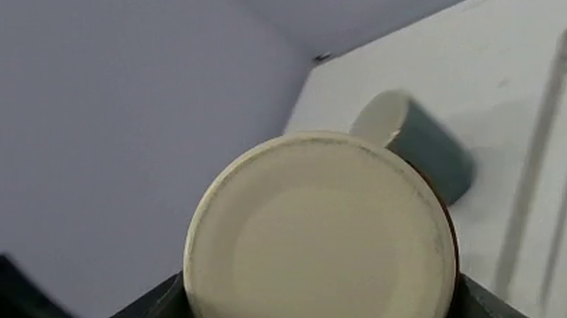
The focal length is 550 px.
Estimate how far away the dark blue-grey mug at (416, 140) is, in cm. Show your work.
True size ≈ 12.4 cm
Endpoints: (368, 104), (471, 182)
Size in the image = √((471 - 368)² + (182 - 104)²) = 129 px
Distance from the camera = focal length × true size / size in the image = 550 × 12.4 / 129 = 52.9 cm
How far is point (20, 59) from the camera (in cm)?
77.0
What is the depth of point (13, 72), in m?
0.763
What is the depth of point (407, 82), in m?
0.712
